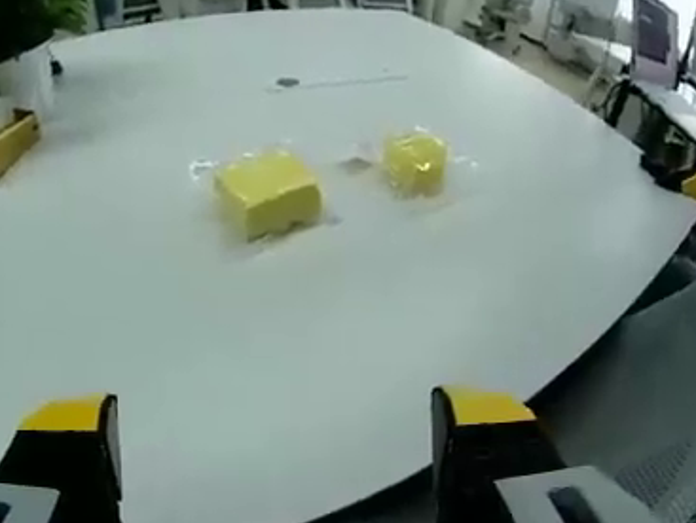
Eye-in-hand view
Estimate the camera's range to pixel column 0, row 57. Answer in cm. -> 35.5
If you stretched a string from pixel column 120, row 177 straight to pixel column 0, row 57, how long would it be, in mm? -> 291
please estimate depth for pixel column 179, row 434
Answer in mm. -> 246
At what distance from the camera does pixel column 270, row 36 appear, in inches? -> 33.4
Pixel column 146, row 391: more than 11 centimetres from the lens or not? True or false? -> True.
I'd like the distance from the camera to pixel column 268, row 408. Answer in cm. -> 27.4
